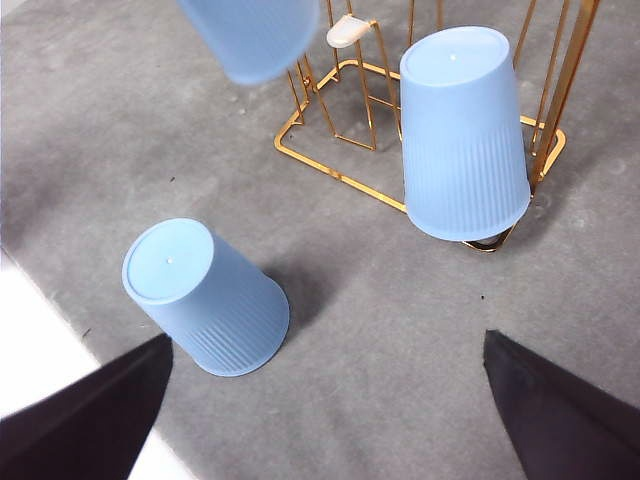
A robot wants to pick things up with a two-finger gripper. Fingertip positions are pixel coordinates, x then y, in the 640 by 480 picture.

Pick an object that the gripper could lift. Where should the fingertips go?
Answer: [[150, 343], [248, 239]]

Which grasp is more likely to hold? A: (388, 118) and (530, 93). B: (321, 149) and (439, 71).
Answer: A

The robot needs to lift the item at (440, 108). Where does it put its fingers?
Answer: [[394, 145], [526, 72]]

